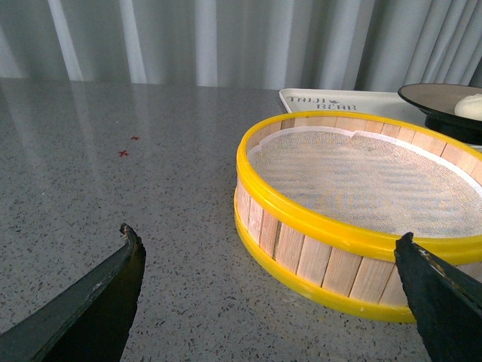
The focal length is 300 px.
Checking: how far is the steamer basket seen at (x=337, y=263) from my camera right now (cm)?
Approx. 18.4 centimeters.

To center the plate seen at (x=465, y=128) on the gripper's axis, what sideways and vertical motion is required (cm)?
Right: 29.9 centimeters / down: 6.7 centimeters.

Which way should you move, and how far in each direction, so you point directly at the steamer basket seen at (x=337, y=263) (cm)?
Right: 5.0 centimeters / down: 6.4 centimeters.

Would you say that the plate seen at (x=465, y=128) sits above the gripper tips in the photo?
Yes.

